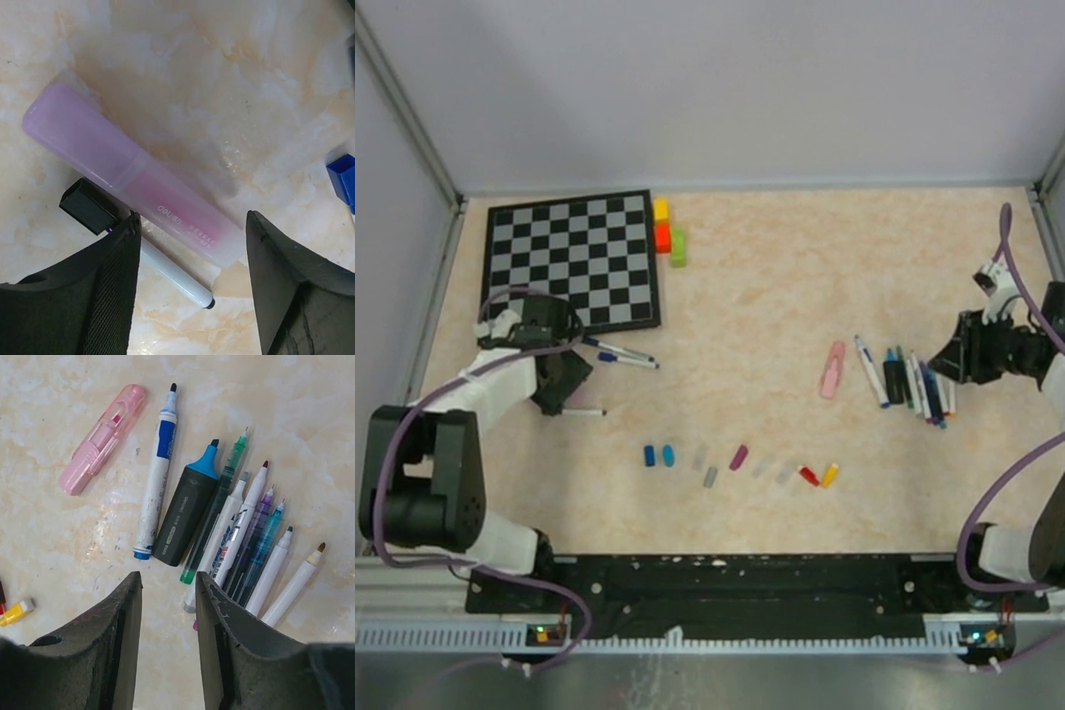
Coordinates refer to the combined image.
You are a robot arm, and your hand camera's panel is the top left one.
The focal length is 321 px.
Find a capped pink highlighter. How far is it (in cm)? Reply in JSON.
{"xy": [121, 166], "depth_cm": 13.2}
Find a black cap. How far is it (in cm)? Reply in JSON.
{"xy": [89, 207], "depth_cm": 13.8}
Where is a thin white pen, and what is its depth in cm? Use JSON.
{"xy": [173, 272], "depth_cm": 16.6}
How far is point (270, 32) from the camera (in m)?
0.13
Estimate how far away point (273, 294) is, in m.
0.10
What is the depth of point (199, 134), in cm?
14.7
